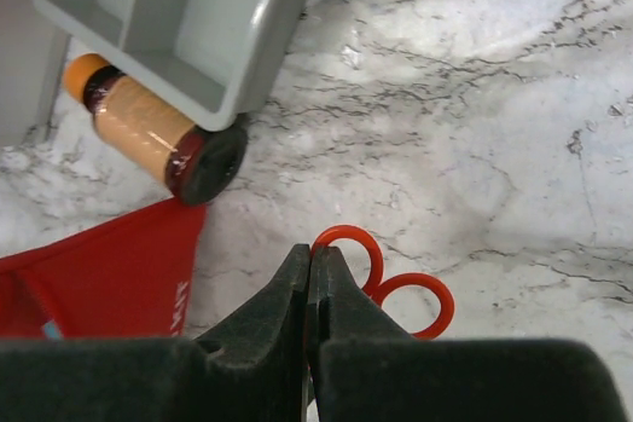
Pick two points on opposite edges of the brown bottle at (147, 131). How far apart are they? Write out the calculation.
Real span ~ 9.8 cm
Opposite edges: (69, 92), (234, 176)
Span in pixels = sqrt((234 - 69)**2 + (176 - 92)**2) = 185 px
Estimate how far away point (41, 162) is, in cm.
33.3
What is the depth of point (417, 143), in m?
0.206
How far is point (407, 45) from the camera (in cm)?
19.9
